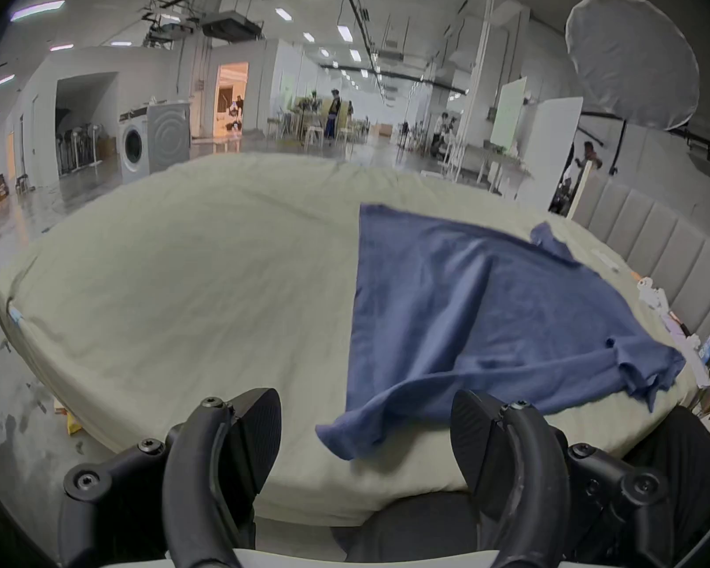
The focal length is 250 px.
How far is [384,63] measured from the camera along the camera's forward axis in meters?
5.440

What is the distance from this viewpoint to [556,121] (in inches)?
79.59

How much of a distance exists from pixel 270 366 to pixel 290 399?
33 millimetres

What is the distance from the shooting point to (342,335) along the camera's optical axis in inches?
8.66

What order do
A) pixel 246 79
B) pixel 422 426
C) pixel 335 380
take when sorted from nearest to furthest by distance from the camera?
pixel 422 426 → pixel 335 380 → pixel 246 79

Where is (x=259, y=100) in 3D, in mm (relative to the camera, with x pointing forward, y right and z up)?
(5414, -2707, 5032)

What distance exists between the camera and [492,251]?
41.7 centimetres

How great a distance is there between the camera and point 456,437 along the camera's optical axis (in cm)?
9.6

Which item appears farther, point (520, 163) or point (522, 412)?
point (520, 163)

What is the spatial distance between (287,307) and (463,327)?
180 mm

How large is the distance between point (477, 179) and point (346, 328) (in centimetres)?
518.3

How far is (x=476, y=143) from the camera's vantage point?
15.954ft

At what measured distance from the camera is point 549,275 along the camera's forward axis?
39.7 centimetres

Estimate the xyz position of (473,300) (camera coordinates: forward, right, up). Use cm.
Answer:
(28.1, 14.3, -2.0)

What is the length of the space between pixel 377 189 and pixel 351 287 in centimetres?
46.1

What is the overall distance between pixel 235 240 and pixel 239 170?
508 mm

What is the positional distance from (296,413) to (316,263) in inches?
7.62

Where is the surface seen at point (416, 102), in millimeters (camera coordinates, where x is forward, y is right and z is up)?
(5904, 1737, 5285)

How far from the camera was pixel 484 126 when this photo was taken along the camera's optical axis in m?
4.603

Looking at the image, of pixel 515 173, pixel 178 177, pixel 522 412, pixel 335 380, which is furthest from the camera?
pixel 515 173

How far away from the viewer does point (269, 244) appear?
1.093ft

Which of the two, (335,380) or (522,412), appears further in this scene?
(335,380)
